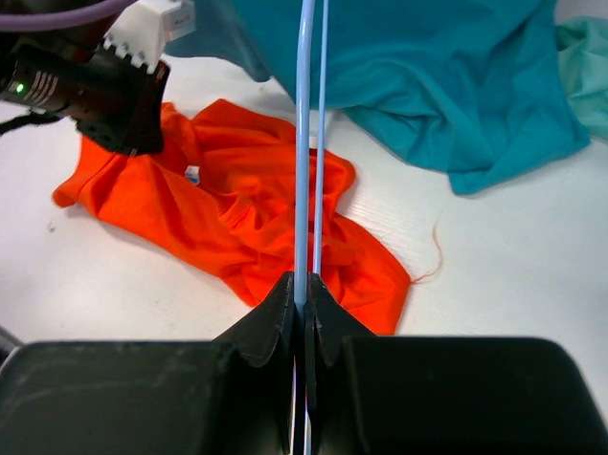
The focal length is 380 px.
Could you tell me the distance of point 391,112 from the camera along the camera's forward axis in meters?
0.445

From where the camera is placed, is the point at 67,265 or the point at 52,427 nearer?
the point at 52,427

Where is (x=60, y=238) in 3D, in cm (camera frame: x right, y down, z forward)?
(-33.7, 1.5, 51.4)

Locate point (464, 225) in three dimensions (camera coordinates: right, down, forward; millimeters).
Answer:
(172, -3, 403)

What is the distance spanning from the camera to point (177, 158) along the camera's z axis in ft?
1.517

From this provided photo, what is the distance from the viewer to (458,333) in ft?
1.203

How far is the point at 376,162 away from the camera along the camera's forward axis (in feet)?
1.484

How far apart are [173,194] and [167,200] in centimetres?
1.3

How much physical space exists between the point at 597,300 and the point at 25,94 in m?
0.505

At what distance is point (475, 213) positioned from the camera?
405 millimetres

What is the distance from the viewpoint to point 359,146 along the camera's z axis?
1.523 feet

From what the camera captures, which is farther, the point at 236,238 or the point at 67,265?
the point at 67,265

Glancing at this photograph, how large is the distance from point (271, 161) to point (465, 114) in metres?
0.218

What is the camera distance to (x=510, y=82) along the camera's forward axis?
41.8cm

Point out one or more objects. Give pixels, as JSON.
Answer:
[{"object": "hanger", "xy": [304, 142]}]

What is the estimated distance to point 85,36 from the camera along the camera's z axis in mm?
252

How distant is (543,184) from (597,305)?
131mm
